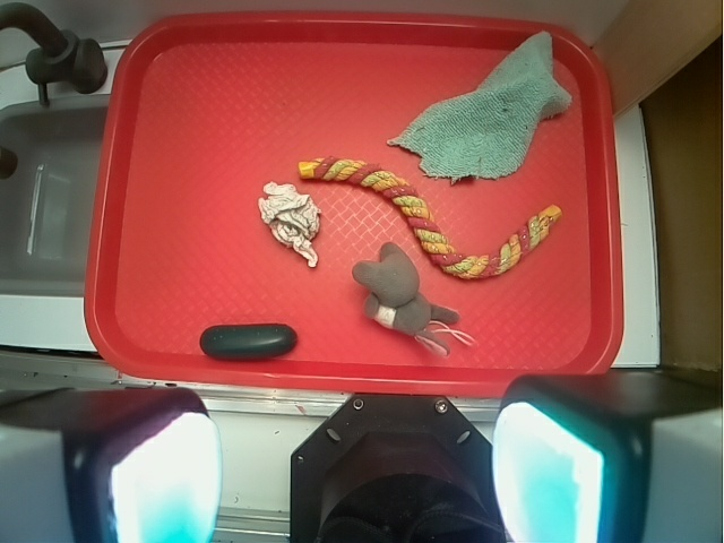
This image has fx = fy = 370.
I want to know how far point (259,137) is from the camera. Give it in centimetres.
It's about 30.1 centimetres away.
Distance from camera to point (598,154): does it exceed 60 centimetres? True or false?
False
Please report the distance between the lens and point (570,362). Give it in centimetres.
Somewhere near 27.6 centimetres.
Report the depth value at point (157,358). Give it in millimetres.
Around 280 millimetres.
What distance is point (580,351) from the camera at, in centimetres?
Point (580,351) sits about 27.7 centimetres away.
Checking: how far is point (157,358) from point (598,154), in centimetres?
Around 37.9 centimetres.
